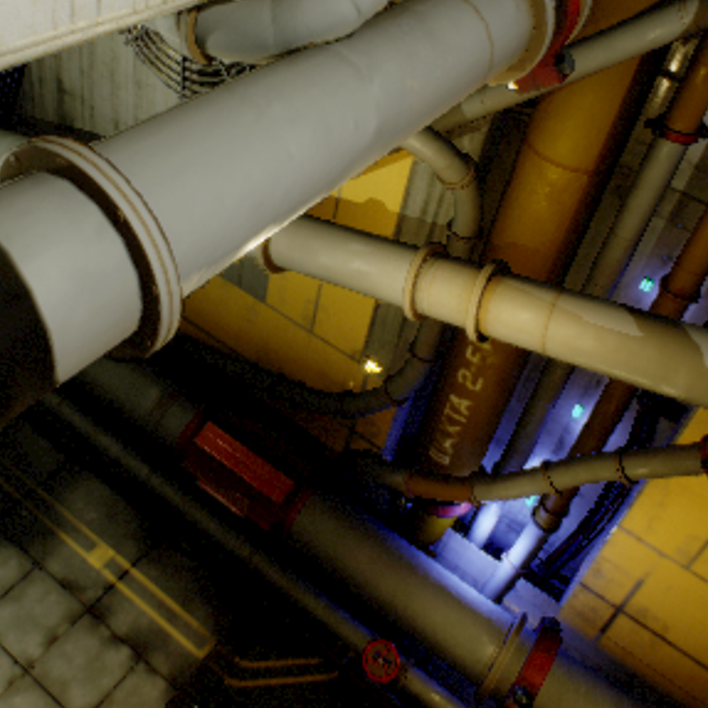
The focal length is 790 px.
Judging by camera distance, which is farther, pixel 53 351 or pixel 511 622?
pixel 511 622

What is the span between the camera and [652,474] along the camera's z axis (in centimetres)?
679

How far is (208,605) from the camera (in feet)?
28.7

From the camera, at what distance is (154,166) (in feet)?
6.55

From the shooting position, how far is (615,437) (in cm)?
790

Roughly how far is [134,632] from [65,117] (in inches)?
230

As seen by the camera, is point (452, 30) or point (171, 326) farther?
point (452, 30)

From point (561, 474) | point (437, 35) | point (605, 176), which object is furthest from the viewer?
point (561, 474)

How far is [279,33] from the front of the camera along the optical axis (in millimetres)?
2617

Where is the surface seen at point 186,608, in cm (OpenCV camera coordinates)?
(-175, 254, 868)

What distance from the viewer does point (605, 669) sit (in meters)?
8.97

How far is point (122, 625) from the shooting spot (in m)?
8.44

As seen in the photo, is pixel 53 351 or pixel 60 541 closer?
pixel 53 351

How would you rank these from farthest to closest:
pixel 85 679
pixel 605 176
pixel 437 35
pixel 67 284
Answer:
pixel 85 679 > pixel 605 176 > pixel 437 35 > pixel 67 284

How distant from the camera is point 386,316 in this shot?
26.5ft

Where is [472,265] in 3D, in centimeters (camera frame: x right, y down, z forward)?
(88, -70, 590)

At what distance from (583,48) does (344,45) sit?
3.02 m

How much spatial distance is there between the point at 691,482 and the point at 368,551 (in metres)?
3.27

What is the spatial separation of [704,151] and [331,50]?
4.25 m

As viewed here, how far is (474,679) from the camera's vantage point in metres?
8.32

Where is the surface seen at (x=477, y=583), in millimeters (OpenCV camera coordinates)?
(1364, 2463, 9387)

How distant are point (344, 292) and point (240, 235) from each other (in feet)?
19.7

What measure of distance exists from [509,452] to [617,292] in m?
2.12
